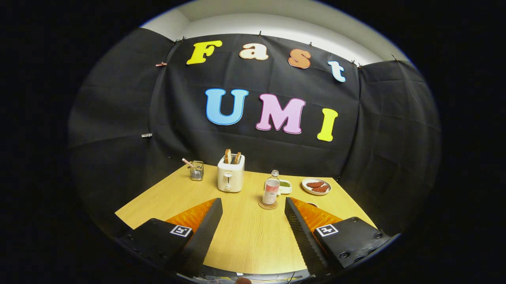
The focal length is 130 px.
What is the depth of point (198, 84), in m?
0.782
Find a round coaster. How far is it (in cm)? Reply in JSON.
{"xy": [273, 206], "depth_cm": 51.6}
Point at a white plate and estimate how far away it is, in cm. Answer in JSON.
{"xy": [311, 180], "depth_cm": 77.7}
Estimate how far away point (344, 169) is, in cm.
102.6
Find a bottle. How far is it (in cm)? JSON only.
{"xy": [273, 182], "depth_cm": 49.3}
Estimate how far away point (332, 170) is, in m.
1.030
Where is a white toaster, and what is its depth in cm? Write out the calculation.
Pixel: (231, 170)
Endpoints: (217, 173), (243, 173)
Span in the image = 243 - 217 = 26 px
Actual span ≈ 12.2 cm
Depth = focal length · actual span / span in the image = 130 · 12.2 / 26 = 61.0 cm
